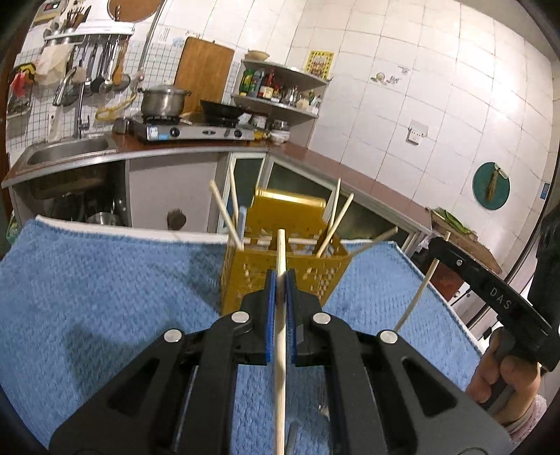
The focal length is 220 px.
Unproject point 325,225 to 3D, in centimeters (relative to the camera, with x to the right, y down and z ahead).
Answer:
(6.9, 0.4, 31.9)

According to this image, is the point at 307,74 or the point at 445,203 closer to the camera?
the point at 445,203

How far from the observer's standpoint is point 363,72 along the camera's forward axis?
4.344 ft

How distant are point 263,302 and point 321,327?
0.094ft

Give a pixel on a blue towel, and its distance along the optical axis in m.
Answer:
(105, 298), 0.218 m

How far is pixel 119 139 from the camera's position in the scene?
80.5cm

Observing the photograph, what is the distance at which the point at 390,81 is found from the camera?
48.22 inches

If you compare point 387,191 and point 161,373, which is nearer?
point 161,373

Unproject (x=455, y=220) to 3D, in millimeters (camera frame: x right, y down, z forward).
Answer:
(1235, -17, 1153)

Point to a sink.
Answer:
(67,151)

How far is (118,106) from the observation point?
0.870 meters

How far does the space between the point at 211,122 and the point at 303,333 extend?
53.24 inches

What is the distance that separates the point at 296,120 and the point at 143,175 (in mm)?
1408

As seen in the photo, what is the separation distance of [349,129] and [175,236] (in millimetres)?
1592

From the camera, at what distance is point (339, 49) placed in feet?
4.462

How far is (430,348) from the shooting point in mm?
296

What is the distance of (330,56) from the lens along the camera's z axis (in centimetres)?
142.5

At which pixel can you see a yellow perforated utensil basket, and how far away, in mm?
(303, 269), 251 mm

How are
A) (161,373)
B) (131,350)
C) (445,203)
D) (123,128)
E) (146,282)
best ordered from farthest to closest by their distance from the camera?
1. (445,203)
2. (123,128)
3. (146,282)
4. (131,350)
5. (161,373)

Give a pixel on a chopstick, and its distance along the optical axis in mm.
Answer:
(280, 350), 102 mm

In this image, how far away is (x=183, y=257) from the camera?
34.6 centimetres

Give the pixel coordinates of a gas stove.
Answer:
[196, 131]
